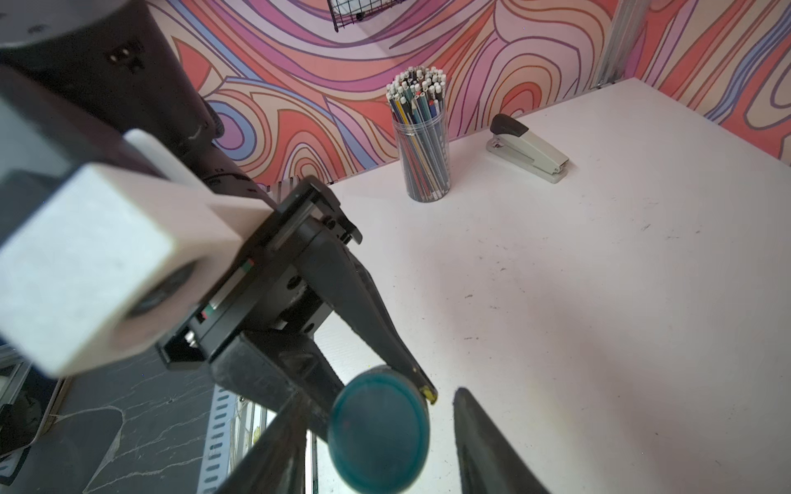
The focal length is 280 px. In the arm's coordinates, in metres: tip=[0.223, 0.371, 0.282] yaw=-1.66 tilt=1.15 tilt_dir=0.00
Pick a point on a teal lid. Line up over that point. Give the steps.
Teal lid: pixel (377, 434)
Spot straight below the gripper: (384, 404)
Error right in the image ≈ -0.001 m
Error up in the image ≈ -0.008 m
Image right, in the arm's axes = (cos(yaw), sin(yaw)) = (cos(-1.66), sin(-1.66)) = (-0.089, -0.996)
Image up, in the arm's axes = (-sin(yaw), cos(yaw)) = (0.996, -0.089)
Move = error right × image right + error up × image up = -0.001 × (-0.089, -0.996) + (-0.008) × (0.996, -0.089) = (-0.008, 0.002) m
New position = tip + move = (0.223, 0.371) + (-0.008, 0.002) = (0.215, 0.373) m
Distance to move = √((-0.008)² + 0.002²) = 0.008 m
Lined up before the move (within 0.02 m)? 0.008 < 0.02, so yes
